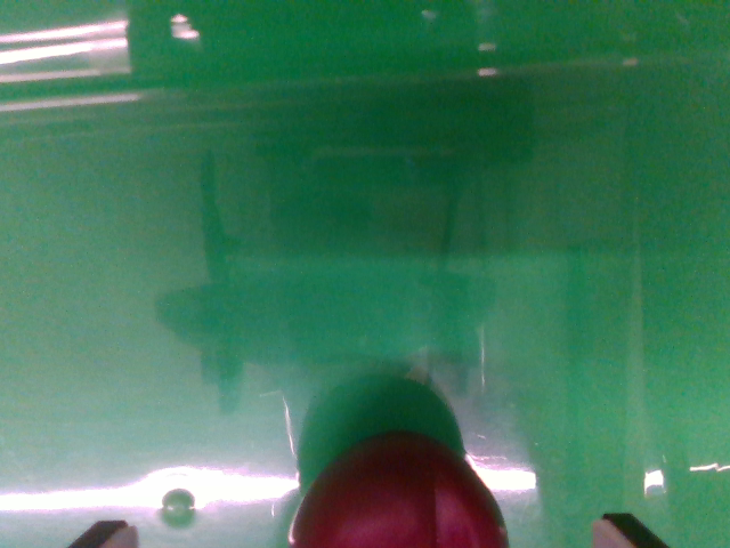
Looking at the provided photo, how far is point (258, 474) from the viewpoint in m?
0.198

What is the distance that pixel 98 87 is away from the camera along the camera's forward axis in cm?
17.7

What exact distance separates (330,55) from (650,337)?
4.63 inches

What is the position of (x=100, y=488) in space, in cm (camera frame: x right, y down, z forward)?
(-7.5, 5.7, 19.5)

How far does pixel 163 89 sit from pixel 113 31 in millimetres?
18

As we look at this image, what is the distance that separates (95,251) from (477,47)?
0.370ft

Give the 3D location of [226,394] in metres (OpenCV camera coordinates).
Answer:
(-0.040, 0.031, 0.193)

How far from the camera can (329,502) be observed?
169 millimetres

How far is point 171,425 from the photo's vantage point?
0.193 metres

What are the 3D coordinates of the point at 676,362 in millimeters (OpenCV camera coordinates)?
(87, 23, 200)

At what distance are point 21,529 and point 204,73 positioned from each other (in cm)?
13.5

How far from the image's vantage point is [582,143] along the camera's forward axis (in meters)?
0.188

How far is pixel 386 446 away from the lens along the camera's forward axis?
0.179 meters

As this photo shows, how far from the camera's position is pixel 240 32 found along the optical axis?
17.7 cm

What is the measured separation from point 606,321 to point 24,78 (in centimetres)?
16.6

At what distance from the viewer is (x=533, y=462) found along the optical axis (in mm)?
203

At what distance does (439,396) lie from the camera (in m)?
0.197

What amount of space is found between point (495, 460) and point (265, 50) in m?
0.129
